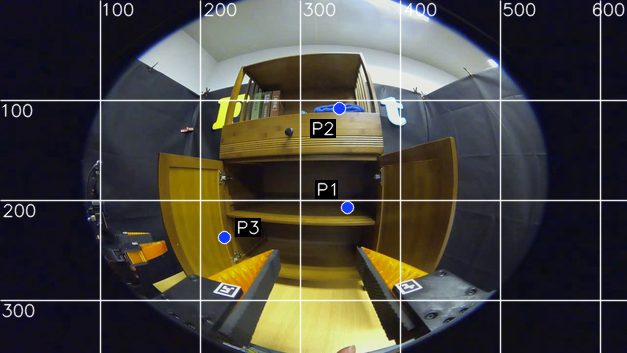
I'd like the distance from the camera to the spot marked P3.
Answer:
18.0 inches
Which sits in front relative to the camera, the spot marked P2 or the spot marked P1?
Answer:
the spot marked P2
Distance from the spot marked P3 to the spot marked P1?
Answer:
20.2 inches
